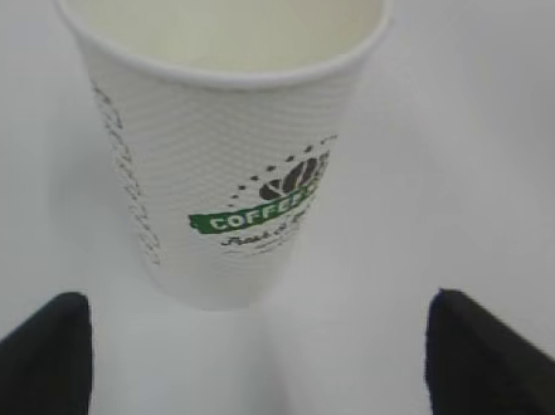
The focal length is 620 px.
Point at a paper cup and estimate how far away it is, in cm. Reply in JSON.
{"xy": [225, 24], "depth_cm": 21.3}
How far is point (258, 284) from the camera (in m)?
0.224
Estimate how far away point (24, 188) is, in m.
0.263
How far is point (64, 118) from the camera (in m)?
0.295
